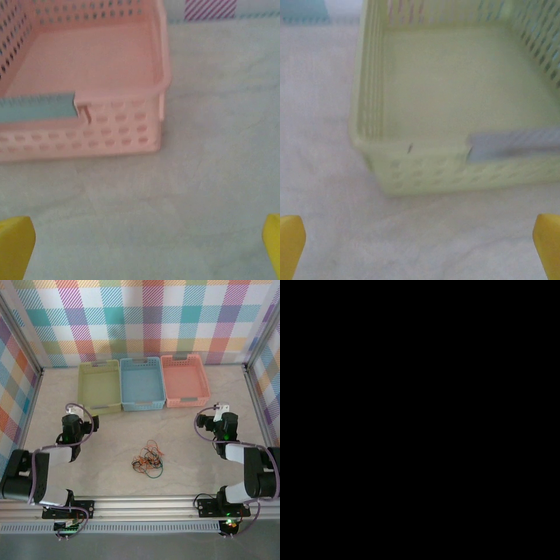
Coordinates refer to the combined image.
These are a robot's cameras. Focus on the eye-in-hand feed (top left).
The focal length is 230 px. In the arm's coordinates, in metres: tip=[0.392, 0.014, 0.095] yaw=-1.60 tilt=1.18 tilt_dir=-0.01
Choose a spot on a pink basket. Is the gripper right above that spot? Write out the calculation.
Pink basket: at (112, 125)
Spot straight below the gripper: (156, 272)
Gap right in the picture ≈ -0.028 m
Gap up in the picture ≈ 0.092 m
Picture right, in the arm's axes = (cos(yaw), sin(yaw)) = (cos(-1.60), sin(-1.60)) = (-0.029, -1.000)
Picture up, in the arm's axes = (-sin(yaw), cos(yaw)) = (1.000, -0.029)
Move = gap right × picture right + gap up × picture up = -0.028 × (-0.029, -1.000) + 0.092 × (1.000, -0.029) = (0.093, 0.025) m
New position = tip + move = (0.392, 0.014) + (0.093, 0.025) = (0.485, 0.039) m
Distance to move = √(0.093² + 0.025²) = 0.096 m
Lined up (within 0.02 m)? 0.096 ≥ 0.02, so no
